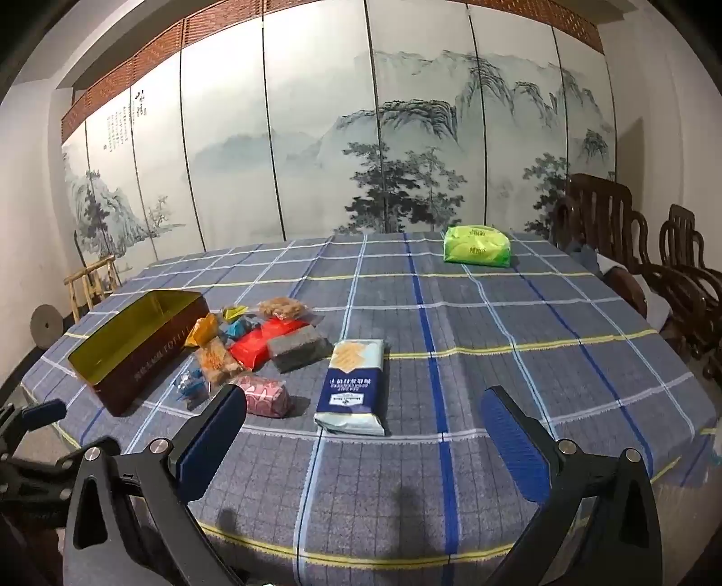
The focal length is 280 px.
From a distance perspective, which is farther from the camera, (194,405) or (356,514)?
(194,405)

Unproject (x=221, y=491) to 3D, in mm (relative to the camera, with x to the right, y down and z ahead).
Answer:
(-115, 151, 168)

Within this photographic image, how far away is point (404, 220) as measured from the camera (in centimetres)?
120.8

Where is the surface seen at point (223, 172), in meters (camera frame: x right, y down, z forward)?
(-0.683, -0.660, 1.137)

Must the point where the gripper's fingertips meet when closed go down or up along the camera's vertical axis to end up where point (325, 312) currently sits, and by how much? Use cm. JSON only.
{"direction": "up", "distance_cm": 2.8}

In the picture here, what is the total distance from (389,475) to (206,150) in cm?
150.8

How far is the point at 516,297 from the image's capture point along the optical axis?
1.283 feet

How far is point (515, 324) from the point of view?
333 millimetres

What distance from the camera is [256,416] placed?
0.793 feet

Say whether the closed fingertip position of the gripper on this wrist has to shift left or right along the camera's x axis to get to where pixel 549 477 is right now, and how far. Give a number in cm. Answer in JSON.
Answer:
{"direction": "right", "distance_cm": 4.8}

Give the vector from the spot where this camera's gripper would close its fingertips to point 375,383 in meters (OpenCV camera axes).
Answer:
(0.012, 0.035, 0.123)

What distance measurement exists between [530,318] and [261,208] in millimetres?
1247

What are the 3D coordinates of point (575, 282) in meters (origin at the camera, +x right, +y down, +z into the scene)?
(0.411, -0.046, 0.421)

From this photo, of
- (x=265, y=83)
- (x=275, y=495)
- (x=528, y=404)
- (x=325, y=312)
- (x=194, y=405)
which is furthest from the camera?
(x=265, y=83)

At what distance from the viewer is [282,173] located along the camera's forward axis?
113.9 centimetres

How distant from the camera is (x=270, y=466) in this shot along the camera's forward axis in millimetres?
194

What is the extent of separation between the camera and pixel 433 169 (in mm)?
1093

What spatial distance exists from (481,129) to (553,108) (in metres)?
0.46

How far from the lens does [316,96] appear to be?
37.29 inches

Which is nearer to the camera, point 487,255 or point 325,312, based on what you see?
point 325,312

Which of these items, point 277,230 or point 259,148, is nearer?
point 259,148

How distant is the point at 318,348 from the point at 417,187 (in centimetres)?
104.7

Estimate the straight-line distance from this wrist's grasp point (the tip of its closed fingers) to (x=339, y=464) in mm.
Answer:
113

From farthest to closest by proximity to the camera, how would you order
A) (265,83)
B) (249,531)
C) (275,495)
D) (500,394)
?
(265,83) > (275,495) > (249,531) > (500,394)

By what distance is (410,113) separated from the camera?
0.97 m

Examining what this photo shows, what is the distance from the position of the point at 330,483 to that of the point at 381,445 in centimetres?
5.4

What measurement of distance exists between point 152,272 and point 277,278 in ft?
1.84
